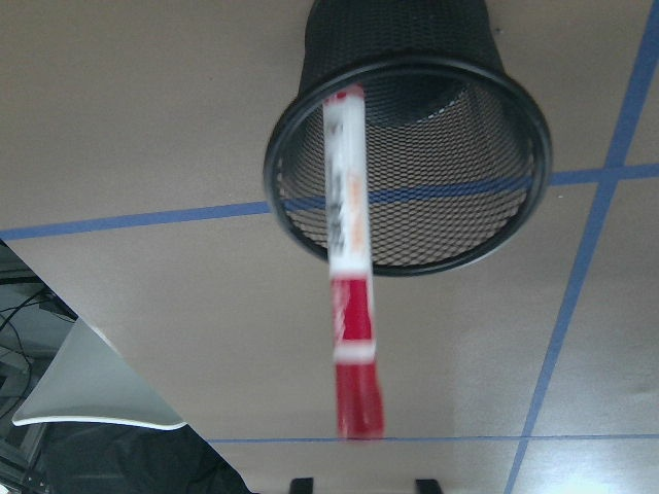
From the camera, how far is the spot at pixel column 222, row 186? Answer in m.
About 0.293m.
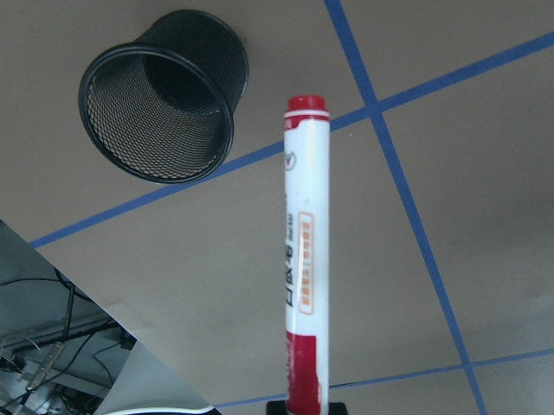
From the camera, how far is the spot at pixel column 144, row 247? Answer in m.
About 0.445m.
